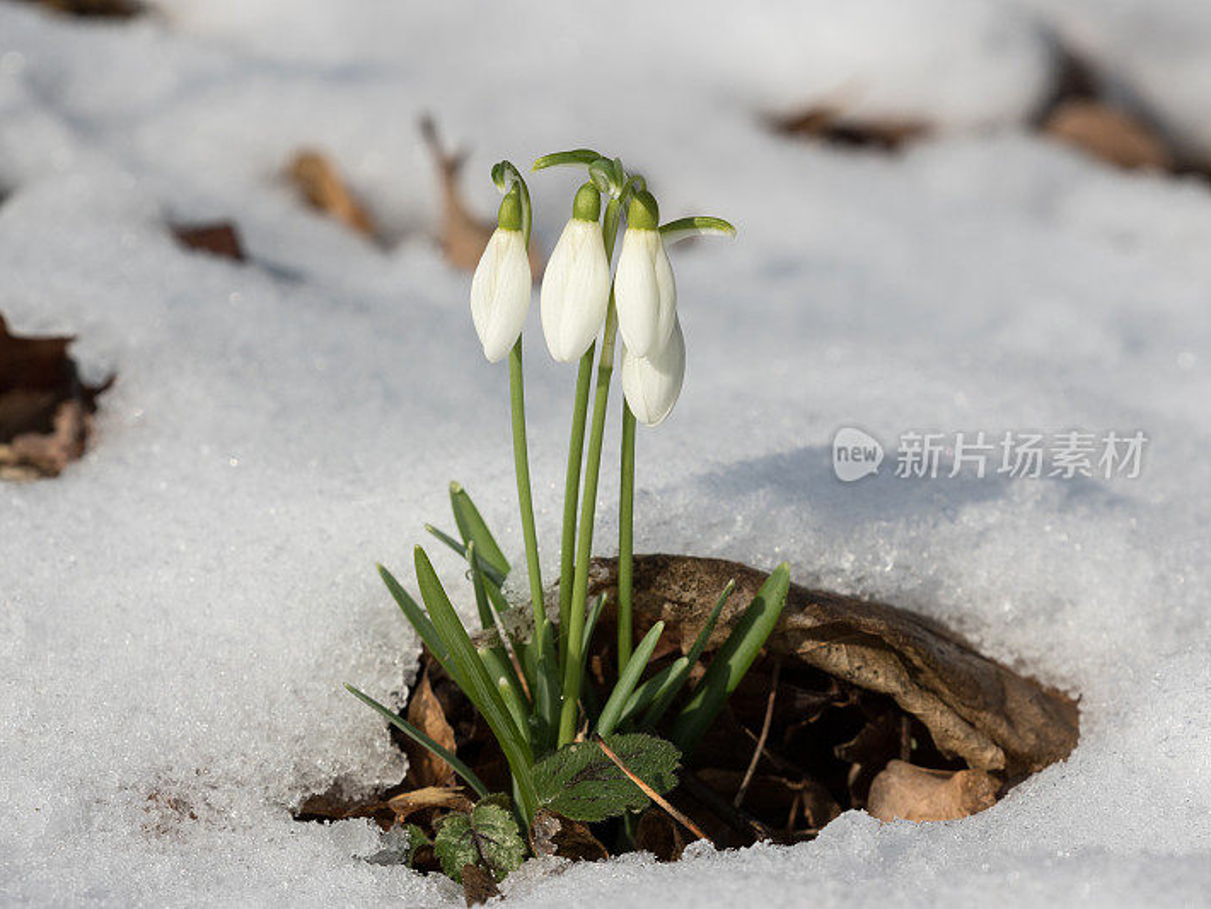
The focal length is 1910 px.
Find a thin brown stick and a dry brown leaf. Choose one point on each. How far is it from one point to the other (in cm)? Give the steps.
Thin brown stick: at (759, 741), depth ≈ 30.1 cm
Dry brown leaf: at (870, 659), depth ≈ 29.5 cm
Gap in the image plane ≈ 2.1 cm
Depth gap = 30.1 - 29.5 = 0.6 cm
Distance = √(gap in the image plane² + depth gap²) = √(2.1² + 0.6²) = 2.2 cm
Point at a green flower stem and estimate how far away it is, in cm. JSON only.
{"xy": [575, 456], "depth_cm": 26.3}
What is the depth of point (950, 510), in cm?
33.1
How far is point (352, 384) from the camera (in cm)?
37.1
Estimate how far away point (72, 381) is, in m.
0.367
